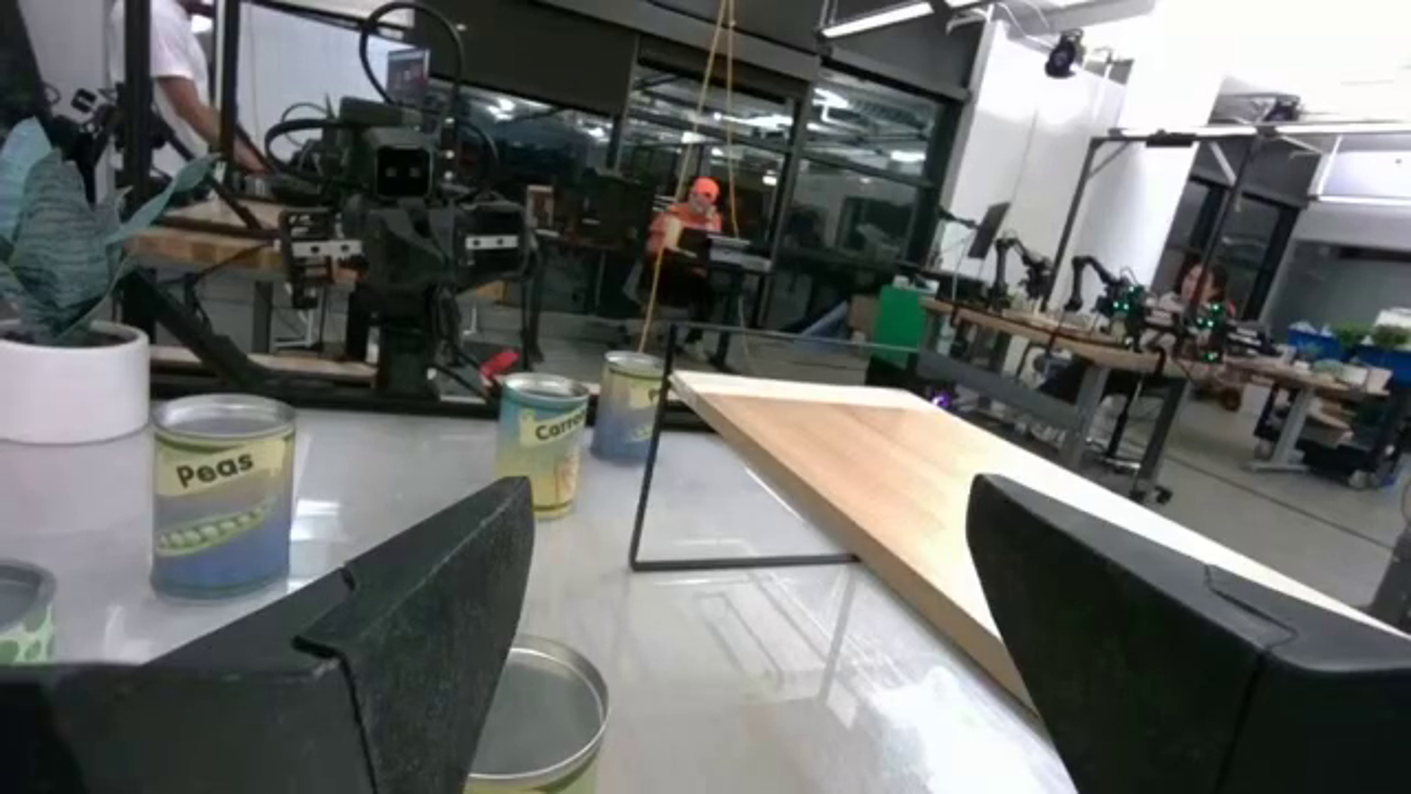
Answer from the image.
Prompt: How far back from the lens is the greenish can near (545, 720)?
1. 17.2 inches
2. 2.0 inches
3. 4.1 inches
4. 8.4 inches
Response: 4

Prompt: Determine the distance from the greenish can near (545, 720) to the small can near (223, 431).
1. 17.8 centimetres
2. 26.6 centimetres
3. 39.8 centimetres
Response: 2

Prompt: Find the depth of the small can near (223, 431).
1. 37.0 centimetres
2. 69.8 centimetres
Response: 1

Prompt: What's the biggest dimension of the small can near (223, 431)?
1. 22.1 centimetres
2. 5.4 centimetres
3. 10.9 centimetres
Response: 3

